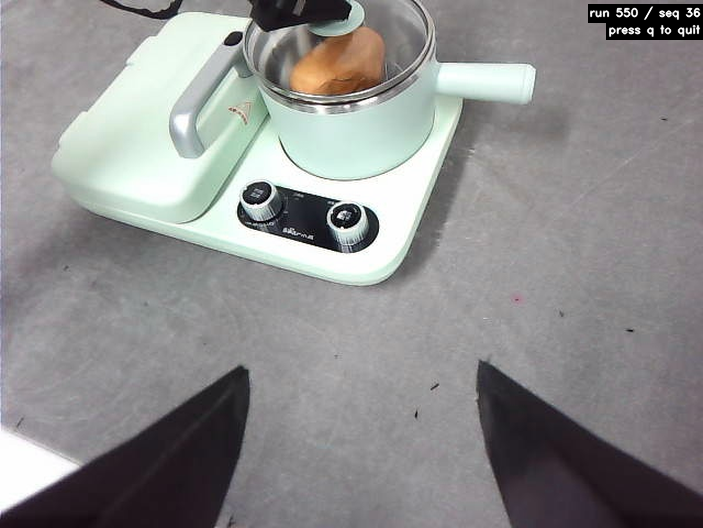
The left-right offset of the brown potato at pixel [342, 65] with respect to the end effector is 15 mm to the left.
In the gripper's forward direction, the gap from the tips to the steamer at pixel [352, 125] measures 303 mm.
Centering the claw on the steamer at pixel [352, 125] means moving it 7 mm to the left and 31 mm up.
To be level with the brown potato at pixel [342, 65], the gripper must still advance 340 mm.
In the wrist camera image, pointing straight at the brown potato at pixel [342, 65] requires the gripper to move up.
